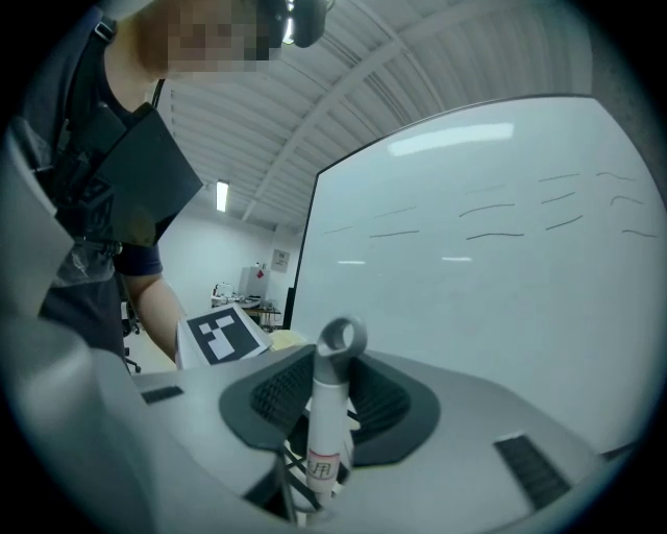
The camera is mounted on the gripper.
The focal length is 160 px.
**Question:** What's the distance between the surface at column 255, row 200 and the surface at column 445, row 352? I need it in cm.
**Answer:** 348.4 cm.

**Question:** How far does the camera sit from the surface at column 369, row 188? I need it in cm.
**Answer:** 45.2 cm.

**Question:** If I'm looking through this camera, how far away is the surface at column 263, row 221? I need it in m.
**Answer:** 4.134 m.

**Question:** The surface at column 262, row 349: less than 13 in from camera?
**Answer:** Yes.

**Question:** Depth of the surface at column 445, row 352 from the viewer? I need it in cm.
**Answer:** 22.3 cm.

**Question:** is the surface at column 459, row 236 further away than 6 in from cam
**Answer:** Yes.

